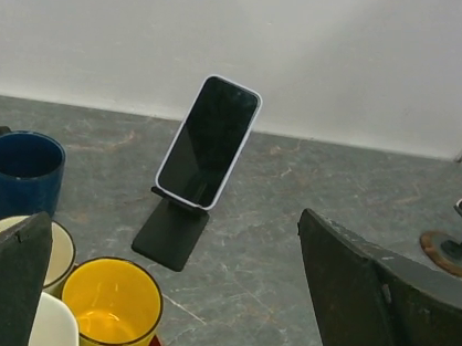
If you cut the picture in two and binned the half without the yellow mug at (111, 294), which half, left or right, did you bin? right
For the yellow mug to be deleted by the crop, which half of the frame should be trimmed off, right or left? left
